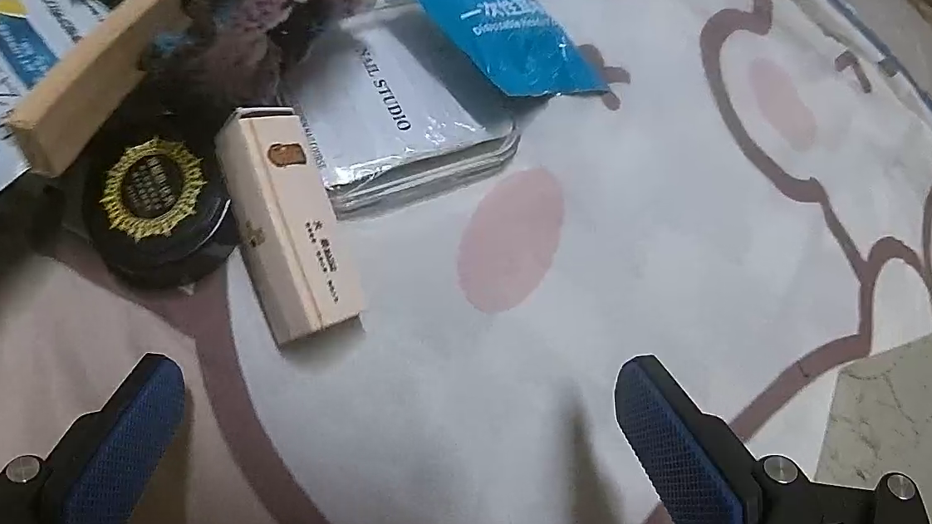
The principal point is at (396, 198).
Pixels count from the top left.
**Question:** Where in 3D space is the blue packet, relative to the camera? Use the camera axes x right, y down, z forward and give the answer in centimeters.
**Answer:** (3.2, -6.3, 15.5)

